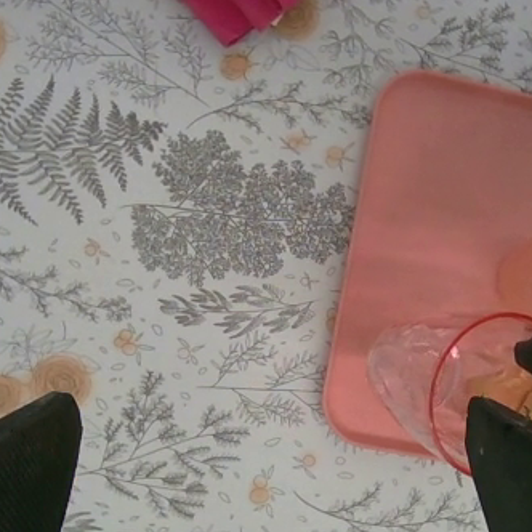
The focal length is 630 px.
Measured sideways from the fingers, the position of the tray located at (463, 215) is 13.9 centimetres right.
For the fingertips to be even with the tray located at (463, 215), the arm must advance 27.5 centimetres.
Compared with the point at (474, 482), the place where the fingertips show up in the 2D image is higher.
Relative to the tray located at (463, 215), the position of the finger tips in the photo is lower.
